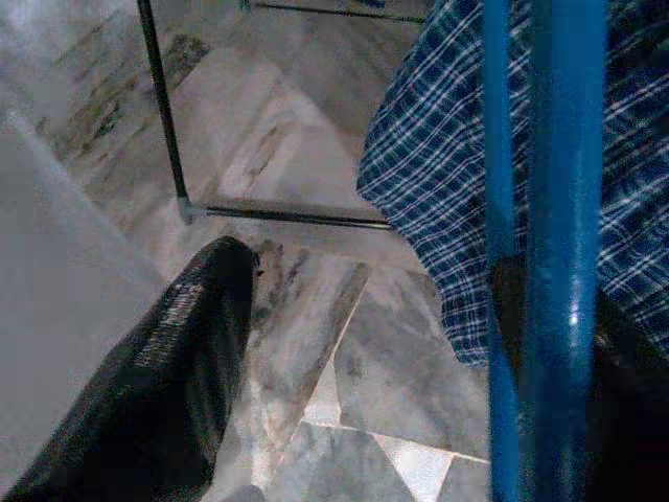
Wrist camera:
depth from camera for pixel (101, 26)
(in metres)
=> 1.070 metres
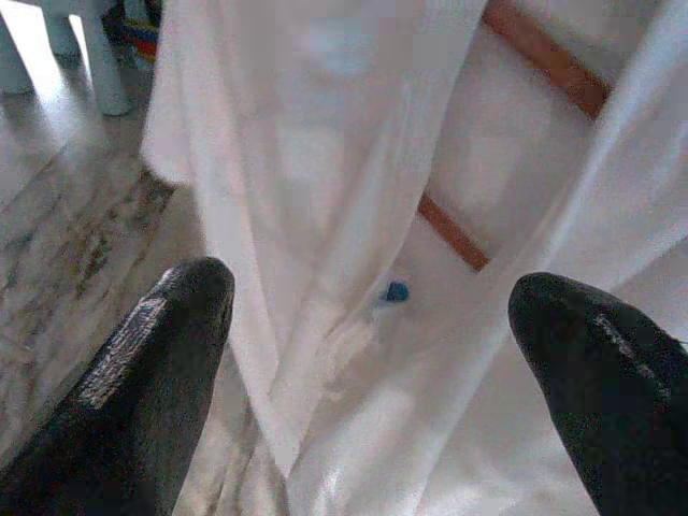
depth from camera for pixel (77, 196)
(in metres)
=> 0.989 metres
